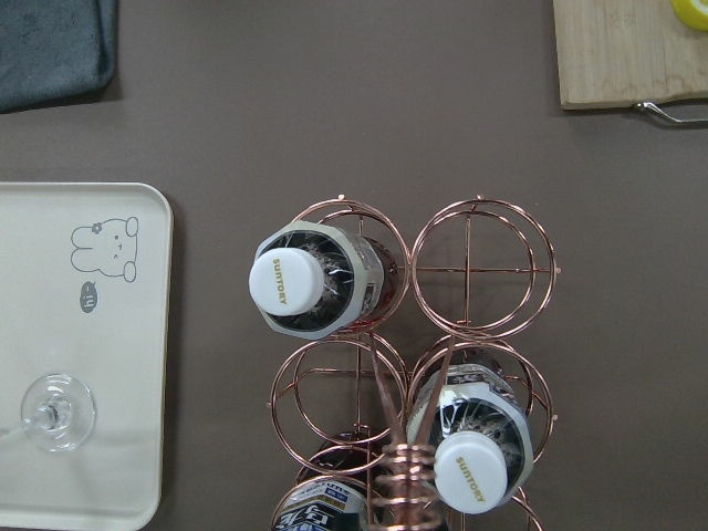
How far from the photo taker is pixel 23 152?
481 millimetres

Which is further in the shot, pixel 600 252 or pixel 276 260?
pixel 600 252

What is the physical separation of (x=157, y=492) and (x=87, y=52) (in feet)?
1.314

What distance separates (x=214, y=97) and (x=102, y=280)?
19.5cm

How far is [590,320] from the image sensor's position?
1.444 ft

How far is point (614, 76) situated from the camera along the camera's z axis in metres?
0.439

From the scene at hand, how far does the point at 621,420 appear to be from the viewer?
0.433 m

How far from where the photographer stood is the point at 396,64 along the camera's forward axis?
0.465m

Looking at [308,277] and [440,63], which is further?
[440,63]

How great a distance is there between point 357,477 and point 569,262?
255 millimetres

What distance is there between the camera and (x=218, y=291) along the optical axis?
0.461 m

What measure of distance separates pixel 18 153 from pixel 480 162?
16.85 inches

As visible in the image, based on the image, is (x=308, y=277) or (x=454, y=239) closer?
(x=308, y=277)

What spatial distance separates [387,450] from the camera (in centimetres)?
24.5

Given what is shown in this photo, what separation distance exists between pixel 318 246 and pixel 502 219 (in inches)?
9.85

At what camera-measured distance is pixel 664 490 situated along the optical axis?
16.82 inches

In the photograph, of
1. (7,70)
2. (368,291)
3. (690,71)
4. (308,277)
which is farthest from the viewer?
(7,70)

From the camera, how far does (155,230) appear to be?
46.7cm

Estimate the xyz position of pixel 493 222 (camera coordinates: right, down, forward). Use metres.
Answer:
(0.122, -0.040, 0.450)

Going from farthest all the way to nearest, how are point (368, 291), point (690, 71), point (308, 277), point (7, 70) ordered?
point (7, 70) > point (690, 71) > point (368, 291) > point (308, 277)

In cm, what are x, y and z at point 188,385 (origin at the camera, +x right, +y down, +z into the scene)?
(-14.7, 10.4, 45.7)

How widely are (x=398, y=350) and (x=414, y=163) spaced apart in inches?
6.52

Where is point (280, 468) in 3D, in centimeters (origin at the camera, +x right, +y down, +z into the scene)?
(-6.4, 17.4, 44.8)
